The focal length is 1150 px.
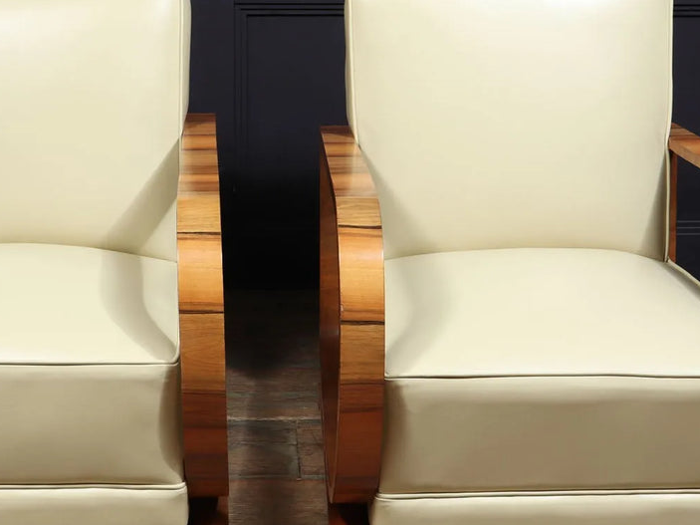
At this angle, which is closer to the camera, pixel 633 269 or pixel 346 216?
pixel 346 216

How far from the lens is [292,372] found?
2.46m

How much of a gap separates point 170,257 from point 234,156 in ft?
3.01

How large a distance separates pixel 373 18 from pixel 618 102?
1.43 ft

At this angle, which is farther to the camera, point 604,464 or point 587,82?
point 587,82

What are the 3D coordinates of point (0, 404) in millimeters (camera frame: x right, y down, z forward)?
(-472, 193, 1525)

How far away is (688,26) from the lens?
9.29 feet

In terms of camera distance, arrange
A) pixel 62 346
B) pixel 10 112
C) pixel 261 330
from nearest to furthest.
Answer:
pixel 62 346
pixel 10 112
pixel 261 330

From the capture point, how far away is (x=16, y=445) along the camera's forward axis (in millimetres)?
1547

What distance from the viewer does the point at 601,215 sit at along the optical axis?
201cm

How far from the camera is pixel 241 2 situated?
2699 millimetres

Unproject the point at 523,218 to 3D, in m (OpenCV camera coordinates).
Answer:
(0.29, -0.07, 2.00)

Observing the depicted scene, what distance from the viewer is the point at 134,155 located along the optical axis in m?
1.92

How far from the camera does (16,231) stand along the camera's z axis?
6.36 feet

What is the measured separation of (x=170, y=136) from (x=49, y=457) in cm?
61

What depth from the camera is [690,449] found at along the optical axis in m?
1.63

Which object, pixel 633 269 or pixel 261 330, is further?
pixel 261 330

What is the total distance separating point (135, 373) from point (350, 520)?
428mm

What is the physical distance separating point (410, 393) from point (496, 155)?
1.87 feet

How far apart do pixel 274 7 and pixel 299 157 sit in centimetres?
37

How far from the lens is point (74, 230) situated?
1937mm

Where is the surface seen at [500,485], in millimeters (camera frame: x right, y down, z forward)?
(206, 308, 1624)

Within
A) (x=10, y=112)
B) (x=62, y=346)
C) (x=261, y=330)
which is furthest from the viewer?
(x=261, y=330)
